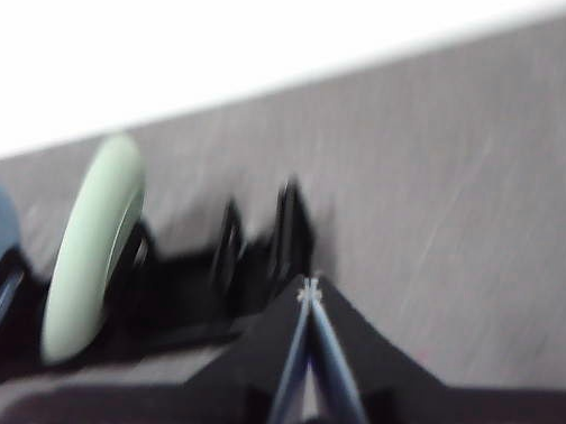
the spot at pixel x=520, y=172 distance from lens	0.51 m
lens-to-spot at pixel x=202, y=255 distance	0.53 m
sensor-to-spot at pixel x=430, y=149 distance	0.58 m
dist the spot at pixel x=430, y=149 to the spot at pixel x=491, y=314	0.24 m
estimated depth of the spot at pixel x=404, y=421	0.05 m
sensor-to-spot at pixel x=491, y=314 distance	0.40 m
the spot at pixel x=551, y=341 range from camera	0.37 m
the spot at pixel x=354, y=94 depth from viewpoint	0.73 m
